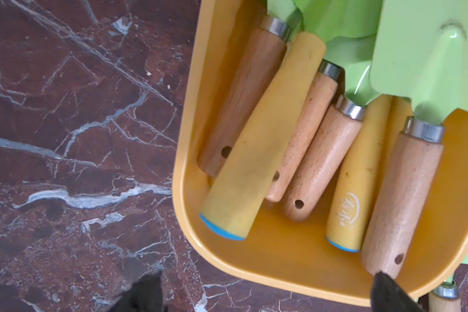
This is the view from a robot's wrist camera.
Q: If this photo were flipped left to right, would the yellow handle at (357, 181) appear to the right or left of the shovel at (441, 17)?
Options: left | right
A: right
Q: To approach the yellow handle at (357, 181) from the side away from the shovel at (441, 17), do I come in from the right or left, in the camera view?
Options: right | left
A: left
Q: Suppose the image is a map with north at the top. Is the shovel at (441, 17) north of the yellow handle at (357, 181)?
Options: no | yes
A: yes
